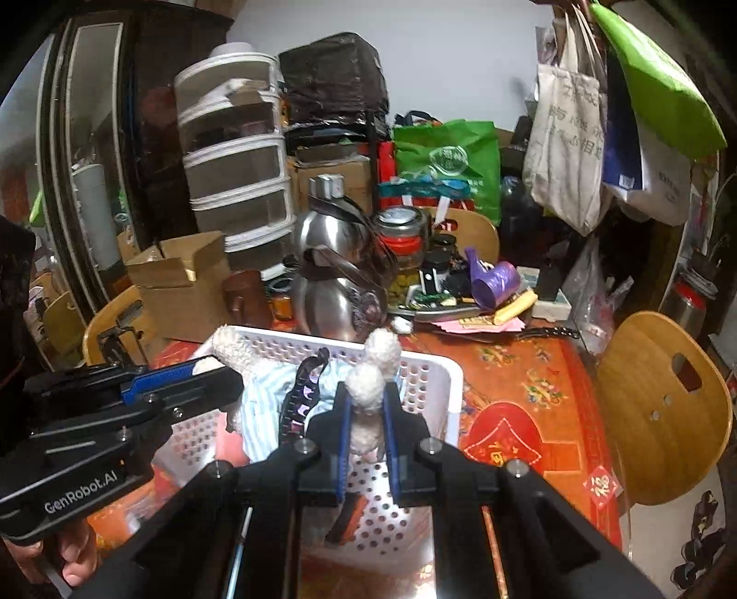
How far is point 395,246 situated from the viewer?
48.7 centimetres

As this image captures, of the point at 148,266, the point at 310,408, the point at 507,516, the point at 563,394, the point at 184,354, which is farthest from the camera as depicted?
the point at 184,354

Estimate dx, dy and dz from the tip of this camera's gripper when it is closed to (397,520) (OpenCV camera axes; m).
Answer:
(0.032, 0.173, 0.106)

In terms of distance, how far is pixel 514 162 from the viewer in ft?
2.67

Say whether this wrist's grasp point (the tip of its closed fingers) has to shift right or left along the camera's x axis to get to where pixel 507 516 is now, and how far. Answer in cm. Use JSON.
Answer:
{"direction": "right", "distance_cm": 3.6}

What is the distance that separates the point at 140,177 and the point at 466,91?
1.34 metres

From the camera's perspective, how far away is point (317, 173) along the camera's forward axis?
0.84 meters

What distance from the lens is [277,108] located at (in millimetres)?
462

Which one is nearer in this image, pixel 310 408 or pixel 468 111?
pixel 310 408

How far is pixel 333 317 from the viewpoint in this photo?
0.40 metres

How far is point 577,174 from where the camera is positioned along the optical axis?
0.43 metres

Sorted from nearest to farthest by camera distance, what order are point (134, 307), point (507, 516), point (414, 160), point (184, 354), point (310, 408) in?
point (507, 516) < point (310, 408) < point (184, 354) < point (134, 307) < point (414, 160)

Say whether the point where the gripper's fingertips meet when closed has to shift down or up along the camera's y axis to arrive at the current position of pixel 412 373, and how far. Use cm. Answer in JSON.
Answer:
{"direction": "down", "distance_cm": 2.4}

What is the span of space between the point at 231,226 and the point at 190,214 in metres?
0.72

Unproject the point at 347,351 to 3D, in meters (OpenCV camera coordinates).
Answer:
(-0.019, 0.038, 0.309)

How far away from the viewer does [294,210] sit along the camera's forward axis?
62.4 centimetres

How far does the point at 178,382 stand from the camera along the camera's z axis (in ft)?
0.33

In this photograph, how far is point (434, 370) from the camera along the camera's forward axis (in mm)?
280

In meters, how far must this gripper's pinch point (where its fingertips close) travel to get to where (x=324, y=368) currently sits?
0.03

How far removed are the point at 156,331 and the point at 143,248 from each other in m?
0.49

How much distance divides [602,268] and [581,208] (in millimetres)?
189

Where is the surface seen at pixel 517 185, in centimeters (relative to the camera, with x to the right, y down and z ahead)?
(54.6, -46.7, 82.5)

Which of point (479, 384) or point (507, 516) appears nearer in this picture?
point (507, 516)

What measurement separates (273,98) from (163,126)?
2.413 ft

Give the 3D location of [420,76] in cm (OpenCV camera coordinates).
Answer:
(24.4, -105.0, 88.5)

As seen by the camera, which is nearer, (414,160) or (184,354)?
(184,354)

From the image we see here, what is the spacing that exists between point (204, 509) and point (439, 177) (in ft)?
3.23
